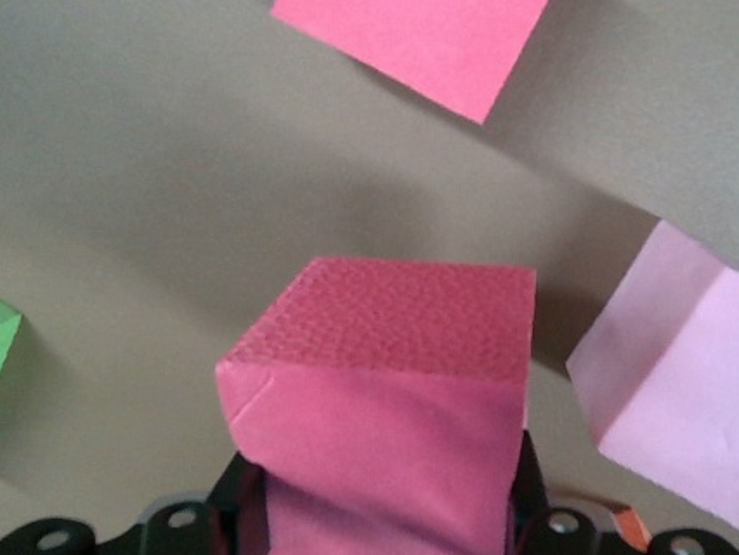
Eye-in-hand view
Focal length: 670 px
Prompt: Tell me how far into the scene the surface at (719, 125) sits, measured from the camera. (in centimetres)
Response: Approximately 21 centimeters

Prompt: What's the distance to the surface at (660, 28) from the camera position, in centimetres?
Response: Approximately 20 centimeters

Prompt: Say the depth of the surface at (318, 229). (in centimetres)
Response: Approximately 24 centimeters

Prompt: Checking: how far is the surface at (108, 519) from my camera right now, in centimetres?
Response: Approximately 29 centimeters

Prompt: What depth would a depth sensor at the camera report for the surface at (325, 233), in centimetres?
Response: Approximately 24 centimeters

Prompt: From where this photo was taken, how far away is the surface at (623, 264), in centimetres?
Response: Approximately 23 centimeters

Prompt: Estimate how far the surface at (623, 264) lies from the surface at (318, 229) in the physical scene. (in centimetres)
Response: Approximately 11 centimeters

